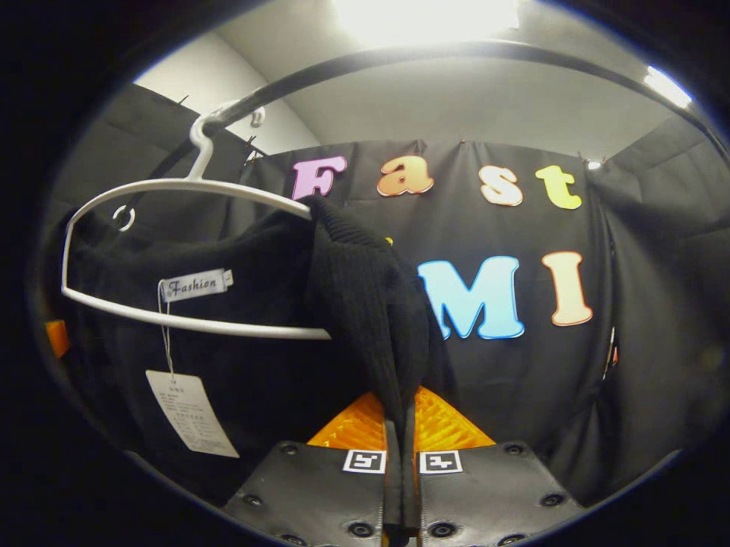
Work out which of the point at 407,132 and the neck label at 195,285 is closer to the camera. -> the neck label at 195,285
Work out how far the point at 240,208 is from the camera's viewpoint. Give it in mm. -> approximately 969 millimetres
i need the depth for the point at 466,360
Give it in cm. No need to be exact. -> approximately 66 centimetres
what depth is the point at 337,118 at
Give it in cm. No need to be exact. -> approximately 217 centimetres
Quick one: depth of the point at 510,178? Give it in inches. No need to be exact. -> approximately 34 inches
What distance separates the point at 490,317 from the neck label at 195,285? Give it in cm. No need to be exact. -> approximately 77 centimetres
